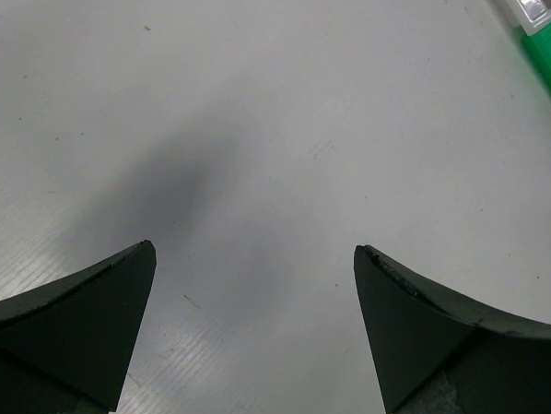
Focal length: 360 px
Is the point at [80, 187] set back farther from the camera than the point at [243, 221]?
no
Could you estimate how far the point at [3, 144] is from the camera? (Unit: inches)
The distance between the lens and the point at [3, 144] is 8.8 in.
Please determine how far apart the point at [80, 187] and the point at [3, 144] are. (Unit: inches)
The distance from the point at [80, 187] to the point at [3, 144] is 2.0 in.
